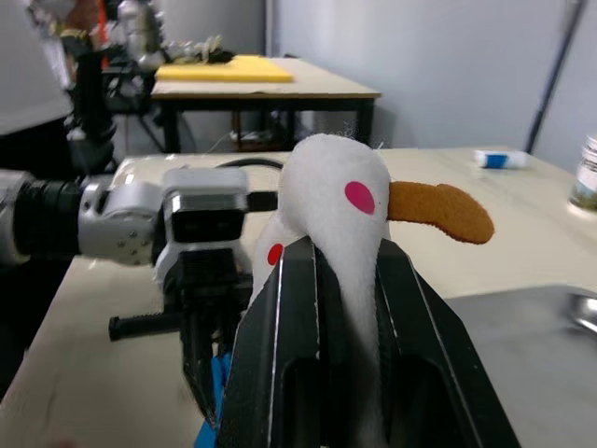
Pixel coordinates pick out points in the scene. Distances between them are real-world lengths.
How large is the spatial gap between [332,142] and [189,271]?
0.162 m

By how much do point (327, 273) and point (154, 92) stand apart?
1166mm

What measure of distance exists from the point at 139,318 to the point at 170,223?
6.5 cm

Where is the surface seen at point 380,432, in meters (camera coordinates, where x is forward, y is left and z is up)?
(0.063, -0.015, -0.038)

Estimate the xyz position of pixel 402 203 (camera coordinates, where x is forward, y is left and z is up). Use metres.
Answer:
(0.085, -0.025, 0.004)

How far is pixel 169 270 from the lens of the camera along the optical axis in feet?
0.785

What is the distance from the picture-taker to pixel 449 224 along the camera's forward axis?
0.267 feet

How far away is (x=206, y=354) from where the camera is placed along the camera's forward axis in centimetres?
19.8

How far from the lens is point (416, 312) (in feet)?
0.203

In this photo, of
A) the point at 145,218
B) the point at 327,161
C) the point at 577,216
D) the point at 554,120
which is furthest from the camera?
the point at 554,120

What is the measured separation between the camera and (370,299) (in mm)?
67

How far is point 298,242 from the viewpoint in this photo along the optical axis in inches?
3.20

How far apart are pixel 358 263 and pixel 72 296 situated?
1.151 ft

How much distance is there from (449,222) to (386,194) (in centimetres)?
1.5

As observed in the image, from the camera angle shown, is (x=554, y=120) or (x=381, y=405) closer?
(x=381, y=405)

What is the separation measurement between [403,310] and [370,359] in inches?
0.42

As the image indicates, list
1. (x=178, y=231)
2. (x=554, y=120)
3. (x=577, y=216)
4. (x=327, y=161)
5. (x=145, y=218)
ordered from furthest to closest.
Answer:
(x=554, y=120) → (x=577, y=216) → (x=145, y=218) → (x=178, y=231) → (x=327, y=161)

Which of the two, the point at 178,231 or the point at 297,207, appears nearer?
the point at 297,207

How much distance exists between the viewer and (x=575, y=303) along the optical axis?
12.50 inches

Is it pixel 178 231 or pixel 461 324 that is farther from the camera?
pixel 178 231

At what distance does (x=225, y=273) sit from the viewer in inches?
9.12

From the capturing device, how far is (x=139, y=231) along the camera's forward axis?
0.274m

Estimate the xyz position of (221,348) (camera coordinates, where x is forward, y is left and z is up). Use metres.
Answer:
(0.214, 0.043, -0.077)
